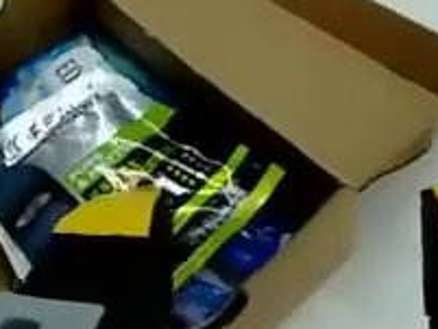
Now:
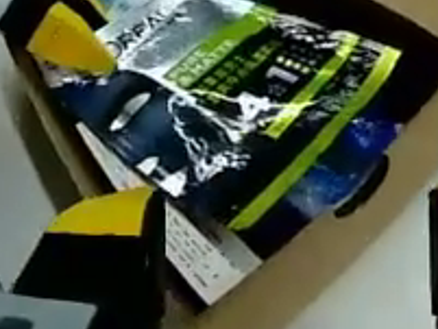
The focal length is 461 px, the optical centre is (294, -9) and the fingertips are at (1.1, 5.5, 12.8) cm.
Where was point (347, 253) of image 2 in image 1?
out of view
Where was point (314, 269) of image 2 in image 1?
out of view
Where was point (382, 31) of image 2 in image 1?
[269, 148]
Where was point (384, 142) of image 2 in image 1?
[264, 259]
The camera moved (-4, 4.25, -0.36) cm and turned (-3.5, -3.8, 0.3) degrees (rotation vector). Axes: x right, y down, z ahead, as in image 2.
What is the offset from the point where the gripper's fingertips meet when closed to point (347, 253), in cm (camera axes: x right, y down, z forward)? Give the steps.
Same point in image 1: out of view, so can't triangulate
Depth by eye ≈ 18.2 cm
Right of the camera ≈ 2.4 cm
Down from the camera ≈ 11.8 cm
From the fingertips = (right, down, depth) - fingertips = (2.4, 11.8, 18.2) - (1.1, 5.5, 12.8) = (1.3, 6.3, 5.4) cm
If I closed now, would that point be between the fingertips? no
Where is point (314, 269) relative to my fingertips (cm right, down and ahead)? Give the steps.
Same point in image 1: out of view, so can't triangulate
Depth by eye ≈ 16.0 cm
Right of the camera ≈ 0.8 cm
Down from the camera ≈ 11.1 cm
From the fingertips = (right, down, depth) - fingertips = (0.8, 11.1, 16.0) - (1.1, 5.5, 12.8) = (-0.3, 5.6, 3.2) cm
If I closed now, would that point be between the fingertips? no
